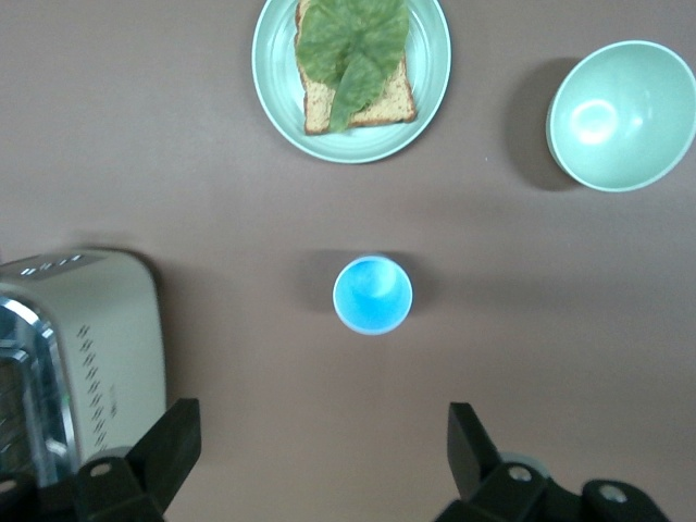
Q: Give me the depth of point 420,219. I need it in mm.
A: Around 473mm
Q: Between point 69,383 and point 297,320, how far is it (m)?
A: Around 0.236m
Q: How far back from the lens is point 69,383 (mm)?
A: Around 343mm
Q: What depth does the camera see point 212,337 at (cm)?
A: Around 51.5cm
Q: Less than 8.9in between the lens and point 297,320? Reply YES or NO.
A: NO
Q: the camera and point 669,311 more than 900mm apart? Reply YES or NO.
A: NO
